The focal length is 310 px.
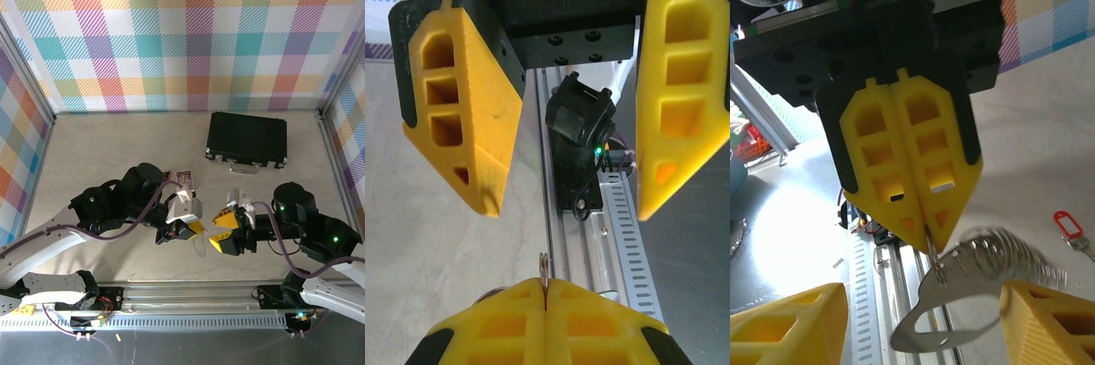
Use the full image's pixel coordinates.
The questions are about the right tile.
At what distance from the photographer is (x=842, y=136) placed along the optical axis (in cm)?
10.3

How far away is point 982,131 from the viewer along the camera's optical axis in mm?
601

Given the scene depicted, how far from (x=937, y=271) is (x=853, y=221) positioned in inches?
18.13

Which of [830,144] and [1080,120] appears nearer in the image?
[830,144]

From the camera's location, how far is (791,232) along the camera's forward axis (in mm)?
589

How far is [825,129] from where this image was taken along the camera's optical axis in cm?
10.3

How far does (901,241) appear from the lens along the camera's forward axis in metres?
0.49

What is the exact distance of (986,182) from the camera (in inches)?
20.16

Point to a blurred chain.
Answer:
(1014,248)

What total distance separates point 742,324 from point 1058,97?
65.1 centimetres

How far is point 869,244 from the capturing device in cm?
50.7

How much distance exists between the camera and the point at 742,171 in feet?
2.46

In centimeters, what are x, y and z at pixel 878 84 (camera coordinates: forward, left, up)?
(10.0, 1.1, 3.2)

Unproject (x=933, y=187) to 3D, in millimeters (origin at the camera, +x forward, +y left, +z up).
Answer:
(109, -8, -2)

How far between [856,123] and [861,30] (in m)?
0.03

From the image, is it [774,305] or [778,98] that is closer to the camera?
[774,305]

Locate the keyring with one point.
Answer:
[1080,243]

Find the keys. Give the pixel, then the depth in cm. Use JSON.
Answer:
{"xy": [1070, 228], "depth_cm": 40.9}

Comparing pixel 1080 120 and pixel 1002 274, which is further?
pixel 1080 120

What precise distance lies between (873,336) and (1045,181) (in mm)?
341
